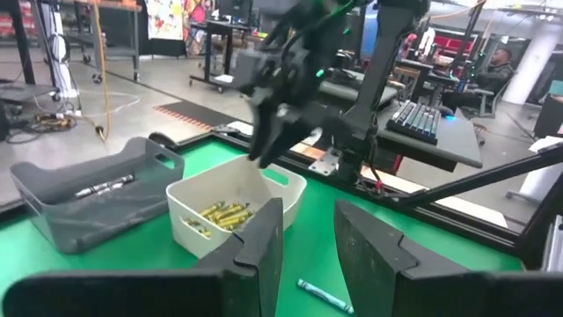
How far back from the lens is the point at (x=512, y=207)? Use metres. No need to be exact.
2.53 metres
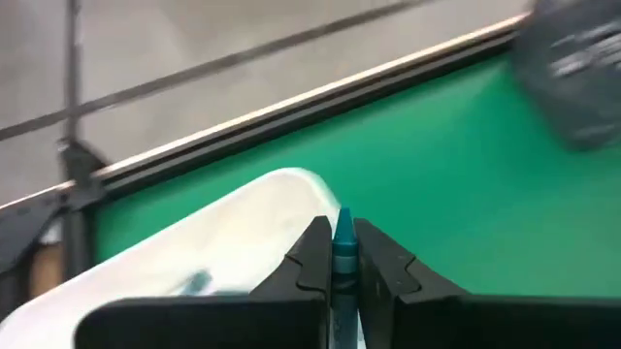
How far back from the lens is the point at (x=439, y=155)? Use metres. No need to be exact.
0.28 metres
